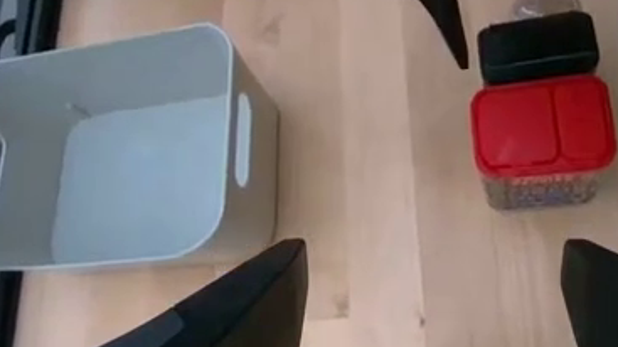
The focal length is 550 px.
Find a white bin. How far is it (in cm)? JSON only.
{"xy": [113, 167], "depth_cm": 40.6}
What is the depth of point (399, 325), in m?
0.327
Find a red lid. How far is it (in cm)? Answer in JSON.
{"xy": [539, 120], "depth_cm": 25.9}
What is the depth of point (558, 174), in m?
0.257
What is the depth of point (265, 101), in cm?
36.2
